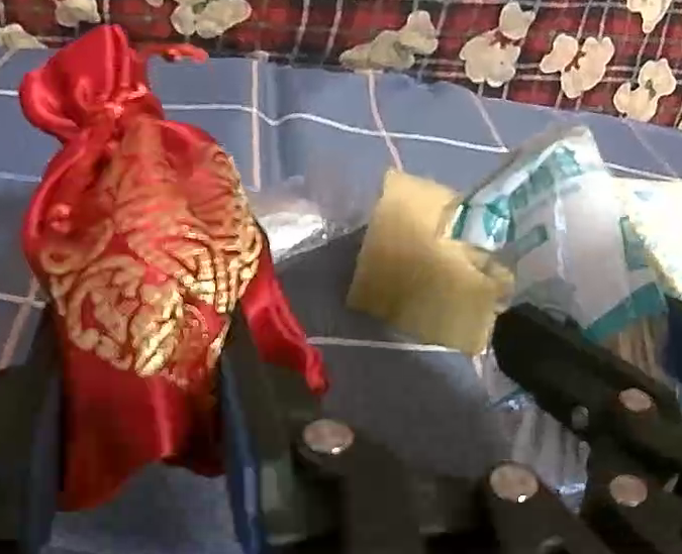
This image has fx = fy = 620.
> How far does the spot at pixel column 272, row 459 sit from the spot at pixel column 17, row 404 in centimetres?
3.8 centimeters
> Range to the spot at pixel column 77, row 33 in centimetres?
39.6 centimeters
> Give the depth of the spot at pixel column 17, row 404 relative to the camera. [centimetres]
8.1 centimeters
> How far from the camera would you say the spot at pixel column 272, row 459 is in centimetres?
8.1 centimeters
